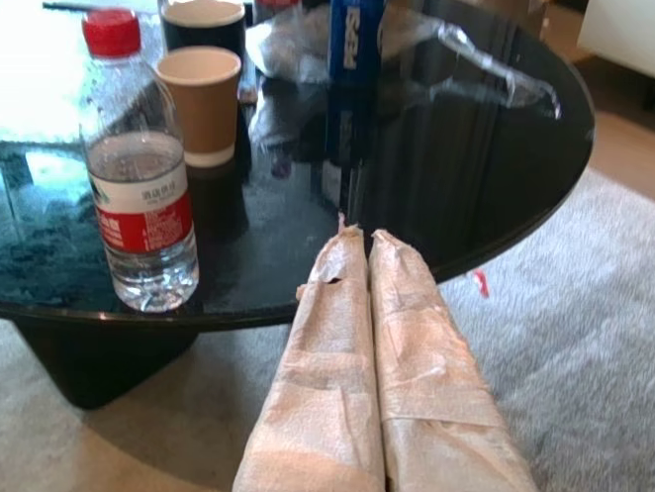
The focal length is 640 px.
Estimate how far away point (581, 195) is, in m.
1.40
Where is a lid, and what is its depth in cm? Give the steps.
Position in the image: (112, 30)
Opposite edges: (85, 35), (140, 31)
Size in pixels = √((140 - 85)² + (35 - 31)²) = 55 px
True size ≈ 3.0 cm
Distance = focal length · true size / size in pixels = 640 · 3.0 / 55 = 34.9 cm
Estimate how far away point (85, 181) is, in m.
0.61
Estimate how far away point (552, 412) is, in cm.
96.7
